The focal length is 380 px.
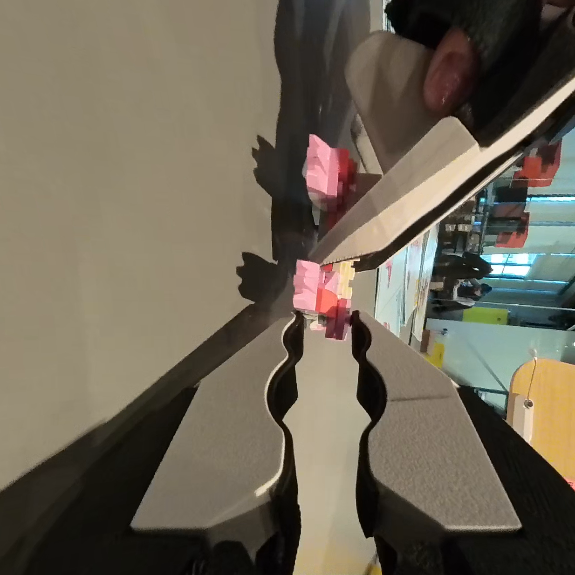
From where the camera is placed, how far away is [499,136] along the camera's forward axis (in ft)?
0.36

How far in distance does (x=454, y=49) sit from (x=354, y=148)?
111mm

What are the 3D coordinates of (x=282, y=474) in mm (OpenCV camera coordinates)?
(-1, 37, 69)

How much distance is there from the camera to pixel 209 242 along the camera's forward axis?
0.12 metres

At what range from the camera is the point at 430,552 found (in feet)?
0.17

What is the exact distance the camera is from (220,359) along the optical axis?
12.4 cm

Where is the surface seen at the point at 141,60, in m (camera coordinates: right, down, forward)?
(-0.030, -0.048, 0.095)

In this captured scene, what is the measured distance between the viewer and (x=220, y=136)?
12.1cm

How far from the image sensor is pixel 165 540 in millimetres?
59

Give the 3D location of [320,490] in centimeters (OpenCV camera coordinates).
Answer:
(2.2, 13.2, 22.2)

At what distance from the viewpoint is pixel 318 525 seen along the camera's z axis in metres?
0.23

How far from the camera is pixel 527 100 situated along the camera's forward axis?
10.7 centimetres

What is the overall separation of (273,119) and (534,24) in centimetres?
8.4

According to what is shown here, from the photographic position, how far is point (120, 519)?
0.06 meters
